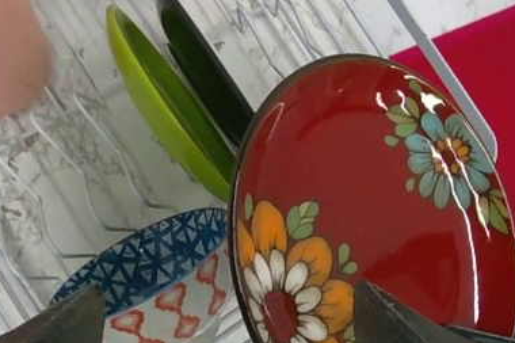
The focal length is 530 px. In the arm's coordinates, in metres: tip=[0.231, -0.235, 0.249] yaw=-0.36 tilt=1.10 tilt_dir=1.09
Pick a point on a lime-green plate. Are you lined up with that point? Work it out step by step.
Lime-green plate: at (175, 115)
Where the gripper would land if lowered vertically: (176, 315)
Error right in the picture ≈ -0.003 m
Error up in the picture ≈ 0.096 m
Picture right, in the arm's axes = (cos(yaw), sin(yaw)) = (cos(-0.36), sin(-0.36)) = (0.936, -0.352)
Picture up, in the arm's axes = (-sin(yaw), cos(yaw)) = (0.352, 0.936)
Move = error right × picture right + error up × picture up = -0.003 × (0.936, -0.352) + 0.096 × (0.352, 0.936) = (0.031, 0.091) m
Goal = tip + move = (0.231, -0.235) + (0.031, 0.091) = (0.262, -0.144) m
Length of the move = √(0.031² + 0.091²) = 0.096 m
Lined up (within 0.02 m)? 0.096 ≥ 0.02, so no
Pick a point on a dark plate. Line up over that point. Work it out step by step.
Dark plate: at (199, 64)
Where the gripper would land if lowered vertically: (176, 315)
Error right in the picture ≈ 0.010 m
Error up in the picture ≈ 0.131 m
Picture right, in the arm's axes = (cos(yaw), sin(yaw)) = (cos(-0.36), sin(-0.36)) = (0.936, -0.352)
Picture up, in the arm's axes = (-sin(yaw), cos(yaw)) = (0.352, 0.936)
Move = error right × picture right + error up × picture up = 0.010 × (0.936, -0.352) + 0.131 × (0.352, 0.936) = (0.055, 0.119) m
Goal = tip + move = (0.231, -0.235) + (0.055, 0.119) = (0.286, -0.116) m
Length of the move = √(0.055² + 0.119²) = 0.131 m
Lined up to begin with (within 0.02 m)? 0.131 ≥ 0.02, so no
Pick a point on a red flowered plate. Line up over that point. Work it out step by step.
Red flowered plate: at (365, 180)
Where the gripper would land if lowered vertically: (176, 315)
Error right in the picture ≈ 0.074 m
Error up in the picture ≈ 0.054 m
Picture right, in the arm's axes = (cos(yaw), sin(yaw)) = (cos(-0.36), sin(-0.36)) = (0.936, -0.352)
Picture up, in the arm's axes = (-sin(yaw), cos(yaw)) = (0.352, 0.936)
Move = error right × picture right + error up × picture up = 0.074 × (0.936, -0.352) + 0.054 × (0.352, 0.936) = (0.088, 0.024) m
Goal = tip + move = (0.231, -0.235) + (0.088, 0.024) = (0.319, -0.211) m
Length of the move = √(0.088² + 0.024²) = 0.091 m
Lined up to begin with (within 0.02 m)? 0.091 ≥ 0.02, so no
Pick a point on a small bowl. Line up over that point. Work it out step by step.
Small bowl: at (184, 248)
Where the gripper would land if lowered vertically: (176, 315)
Error right in the picture ≈ 0.016 m
Error up in the picture ≈ 0.048 m
Picture right, in the arm's axes = (cos(yaw), sin(yaw)) = (cos(-0.36), sin(-0.36)) = (0.936, -0.352)
Picture up, in the arm's axes = (-sin(yaw), cos(yaw)) = (0.352, 0.936)
Move = error right × picture right + error up × picture up = 0.016 × (0.936, -0.352) + 0.048 × (0.352, 0.936) = (0.032, 0.039) m
Goal = tip + move = (0.231, -0.235) + (0.032, 0.039) = (0.263, -0.196) m
Length of the move = √(0.032² + 0.039²) = 0.050 m
Lined up to begin with (within 0.02 m)? 0.050 ≥ 0.02, so no
